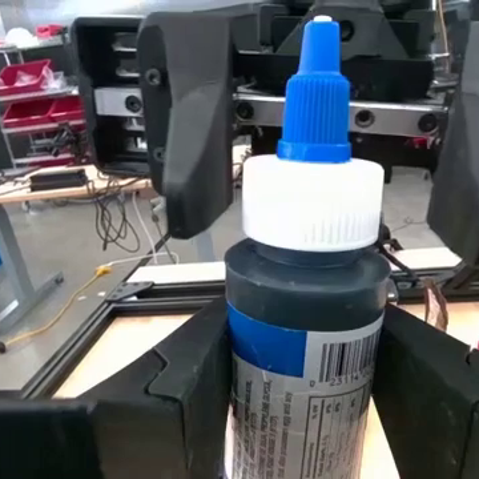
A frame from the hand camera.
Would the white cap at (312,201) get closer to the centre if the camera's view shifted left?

no

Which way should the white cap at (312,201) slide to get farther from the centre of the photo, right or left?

right

